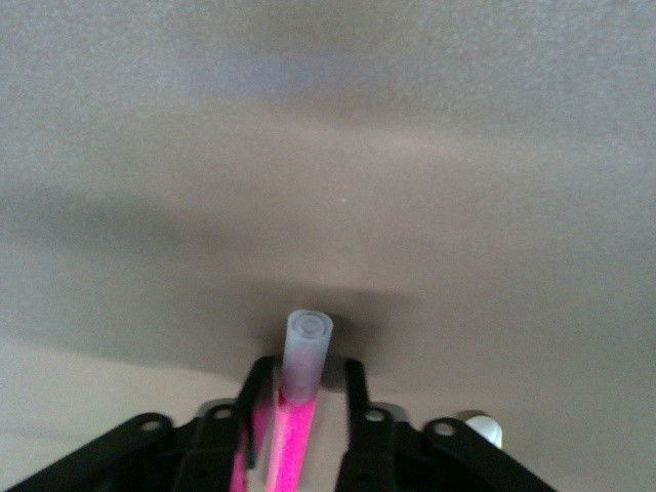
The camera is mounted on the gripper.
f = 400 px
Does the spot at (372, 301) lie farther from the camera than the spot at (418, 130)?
Yep.
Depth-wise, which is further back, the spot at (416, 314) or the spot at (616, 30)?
The spot at (416, 314).
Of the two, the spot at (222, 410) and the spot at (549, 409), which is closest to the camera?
The spot at (222, 410).
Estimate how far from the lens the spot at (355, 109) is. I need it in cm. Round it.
10 cm.
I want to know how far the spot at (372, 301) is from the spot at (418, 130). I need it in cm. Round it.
6 cm.
